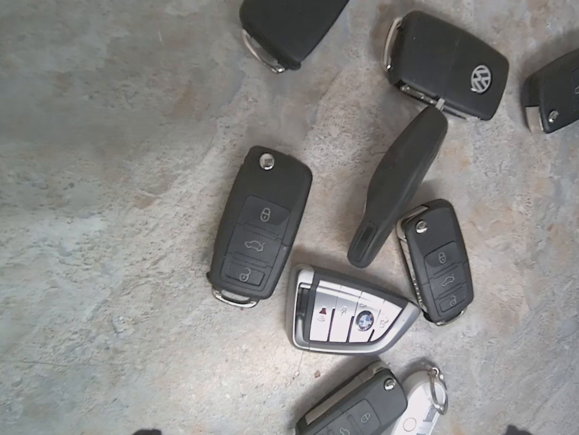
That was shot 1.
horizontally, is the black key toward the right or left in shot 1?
right
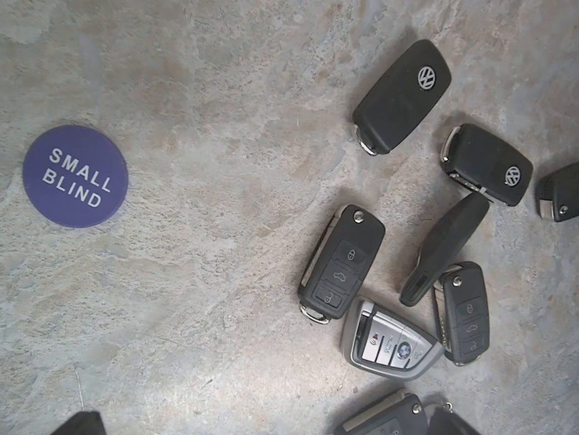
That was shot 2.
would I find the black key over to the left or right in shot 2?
right
